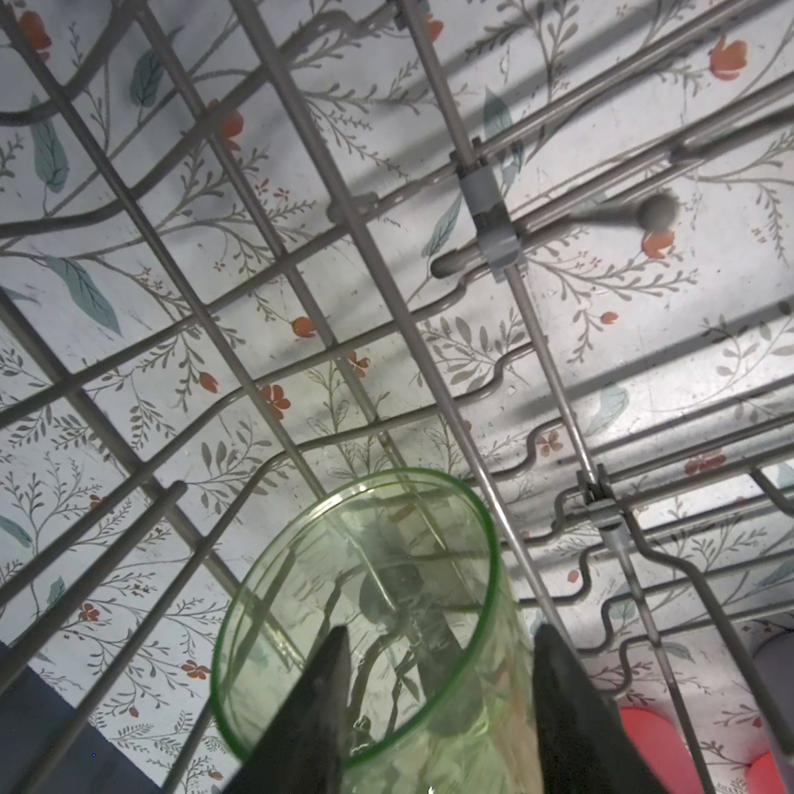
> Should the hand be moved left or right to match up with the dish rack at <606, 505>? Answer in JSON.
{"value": "right"}
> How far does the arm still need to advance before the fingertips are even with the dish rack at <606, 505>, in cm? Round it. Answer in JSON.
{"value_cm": 6}
